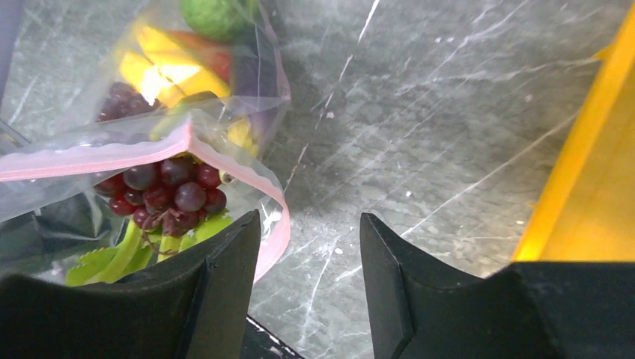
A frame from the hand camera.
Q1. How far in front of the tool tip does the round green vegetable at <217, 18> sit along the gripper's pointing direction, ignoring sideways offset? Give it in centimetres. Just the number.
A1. 21.9

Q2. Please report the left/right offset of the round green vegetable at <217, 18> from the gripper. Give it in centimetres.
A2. left: 9.2

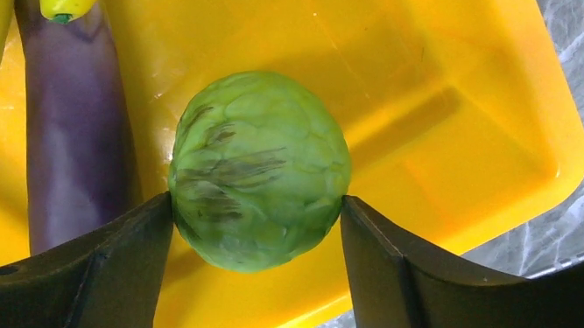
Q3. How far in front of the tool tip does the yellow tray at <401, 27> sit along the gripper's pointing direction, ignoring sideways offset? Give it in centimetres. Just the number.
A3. 6.1

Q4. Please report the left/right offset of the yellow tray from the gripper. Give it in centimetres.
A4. right: 5.9

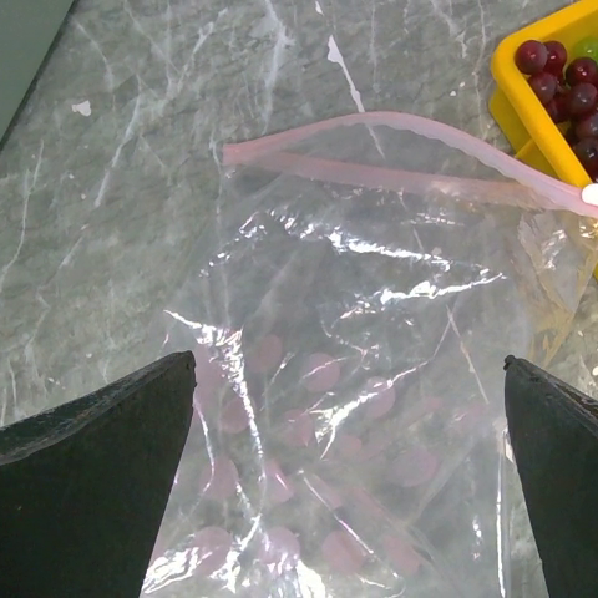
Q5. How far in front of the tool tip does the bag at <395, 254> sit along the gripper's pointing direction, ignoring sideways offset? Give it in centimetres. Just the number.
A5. 18.2

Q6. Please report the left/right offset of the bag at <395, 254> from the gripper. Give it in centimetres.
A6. right: 2.2

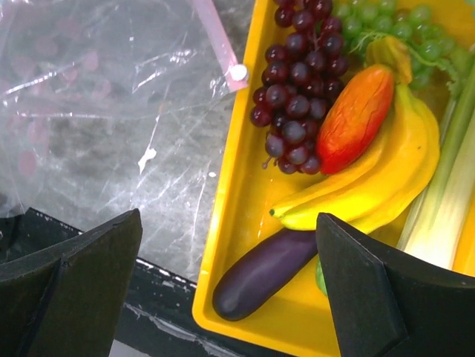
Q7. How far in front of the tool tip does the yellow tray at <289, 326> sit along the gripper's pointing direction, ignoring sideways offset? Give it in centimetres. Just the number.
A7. 1.8

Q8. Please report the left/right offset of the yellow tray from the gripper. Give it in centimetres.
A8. right: 5.7

